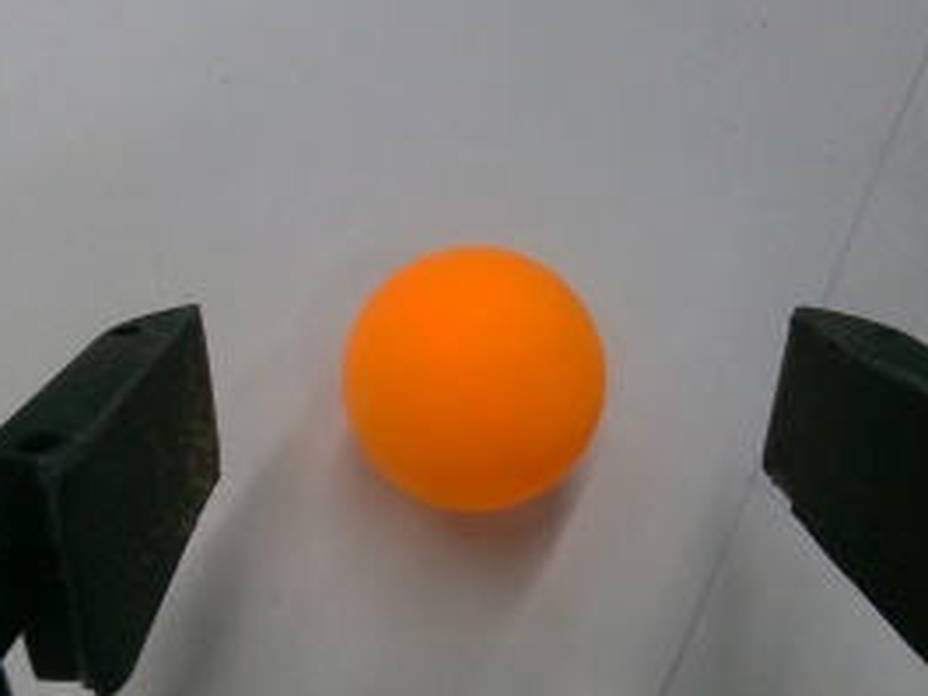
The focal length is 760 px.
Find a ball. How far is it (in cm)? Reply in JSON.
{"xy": [474, 375], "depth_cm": 9.8}
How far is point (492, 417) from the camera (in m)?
0.099
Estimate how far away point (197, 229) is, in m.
0.146
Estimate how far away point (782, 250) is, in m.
0.172
